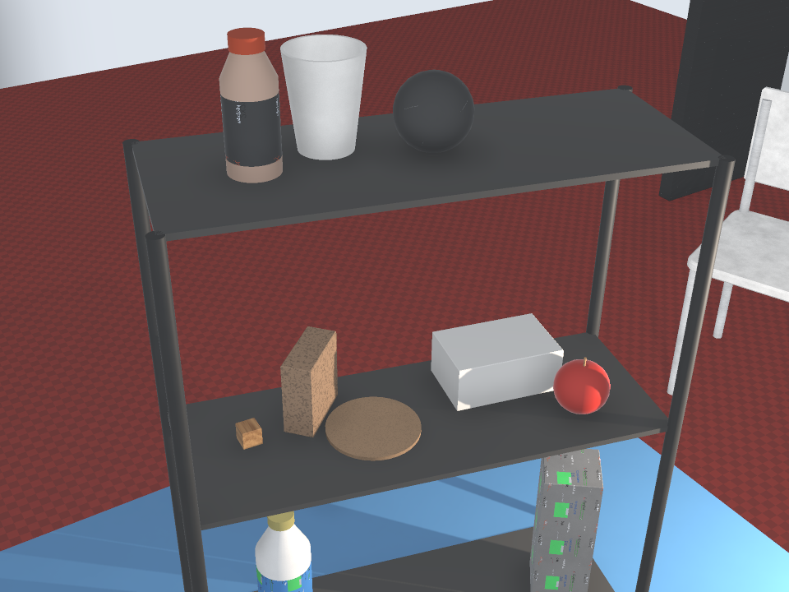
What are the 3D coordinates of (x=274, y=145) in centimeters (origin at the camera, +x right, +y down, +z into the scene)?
(-10.1, -12.6, 86.3)

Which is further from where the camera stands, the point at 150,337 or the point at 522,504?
the point at 522,504

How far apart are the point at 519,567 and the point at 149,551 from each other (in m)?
0.48

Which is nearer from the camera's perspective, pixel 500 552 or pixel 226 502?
pixel 226 502

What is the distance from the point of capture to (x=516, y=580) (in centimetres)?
130.2

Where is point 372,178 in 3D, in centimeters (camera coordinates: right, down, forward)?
(-1.9, -10.1, 88.1)

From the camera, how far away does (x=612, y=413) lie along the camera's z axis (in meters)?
1.10

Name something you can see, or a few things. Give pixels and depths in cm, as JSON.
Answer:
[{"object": "box", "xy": [495, 361], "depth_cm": 108.8}, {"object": "block", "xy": [249, 433], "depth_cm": 103.6}]

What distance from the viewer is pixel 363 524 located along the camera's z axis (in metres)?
1.39

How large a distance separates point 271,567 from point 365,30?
534.0 centimetres

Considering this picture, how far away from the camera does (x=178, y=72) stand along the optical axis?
5.49m

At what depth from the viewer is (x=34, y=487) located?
8.975 ft

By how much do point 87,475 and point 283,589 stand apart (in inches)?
69.70

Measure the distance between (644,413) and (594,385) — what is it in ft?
0.25

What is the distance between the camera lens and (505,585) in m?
1.29

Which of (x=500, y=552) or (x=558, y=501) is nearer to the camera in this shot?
(x=558, y=501)

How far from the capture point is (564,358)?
1188mm

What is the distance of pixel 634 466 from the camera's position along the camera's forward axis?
149.9 cm
